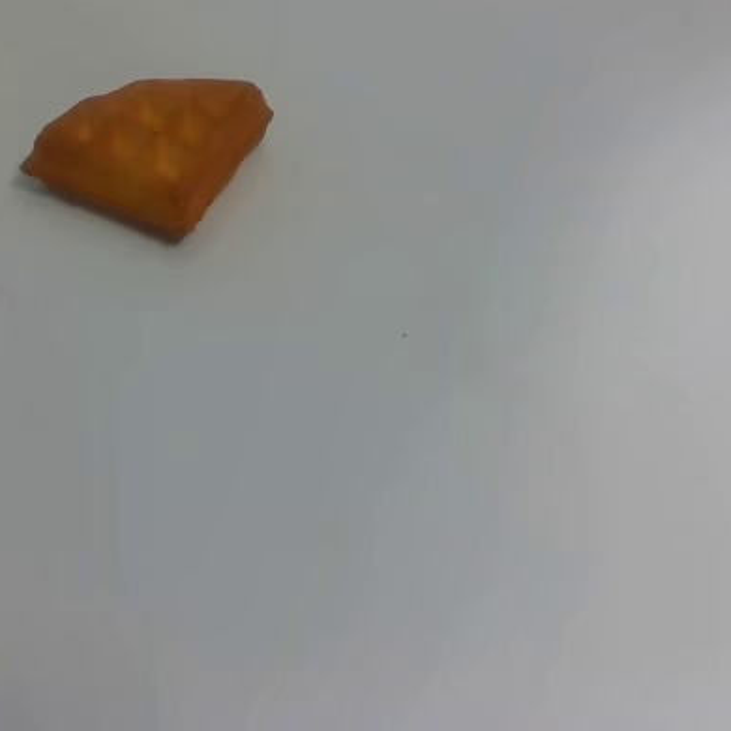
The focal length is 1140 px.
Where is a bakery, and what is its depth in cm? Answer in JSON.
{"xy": [152, 156], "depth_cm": 49.3}
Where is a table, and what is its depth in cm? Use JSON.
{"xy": [527, 319], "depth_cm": 48.6}
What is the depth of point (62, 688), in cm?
37.2
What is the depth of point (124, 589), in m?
0.40
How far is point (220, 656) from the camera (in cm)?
38.2
